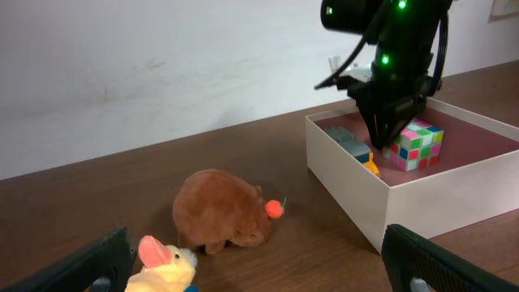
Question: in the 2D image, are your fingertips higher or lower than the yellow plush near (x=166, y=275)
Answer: higher

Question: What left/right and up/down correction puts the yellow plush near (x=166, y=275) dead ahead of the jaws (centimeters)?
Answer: 8.6 to the left, 14.0 down

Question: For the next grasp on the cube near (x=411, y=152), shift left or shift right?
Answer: right

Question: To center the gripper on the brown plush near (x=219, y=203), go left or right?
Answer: left

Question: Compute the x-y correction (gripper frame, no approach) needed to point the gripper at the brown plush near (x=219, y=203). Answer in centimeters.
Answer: 4.4 to the left, 10.8 down

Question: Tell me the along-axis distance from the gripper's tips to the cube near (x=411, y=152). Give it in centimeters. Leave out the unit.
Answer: 27.2

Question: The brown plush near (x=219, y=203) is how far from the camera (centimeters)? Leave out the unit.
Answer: 28.3

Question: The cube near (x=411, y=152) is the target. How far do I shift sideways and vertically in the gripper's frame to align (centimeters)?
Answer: 22.2 to the right, 10.6 down

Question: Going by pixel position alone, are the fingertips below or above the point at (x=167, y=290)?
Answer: above

